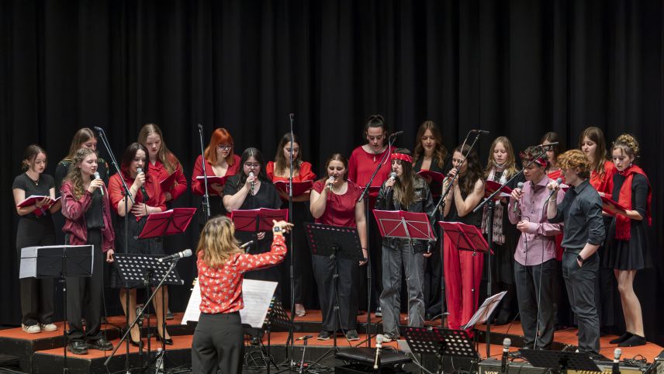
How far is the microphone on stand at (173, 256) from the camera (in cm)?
1190.6
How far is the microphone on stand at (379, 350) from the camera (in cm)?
1110.2
